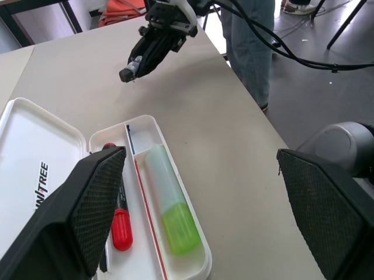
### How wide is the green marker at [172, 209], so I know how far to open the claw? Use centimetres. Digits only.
2.5

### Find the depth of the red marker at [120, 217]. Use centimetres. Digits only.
20.8

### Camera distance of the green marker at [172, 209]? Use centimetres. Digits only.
20.4

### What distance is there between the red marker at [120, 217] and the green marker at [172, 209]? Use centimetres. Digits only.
4.9

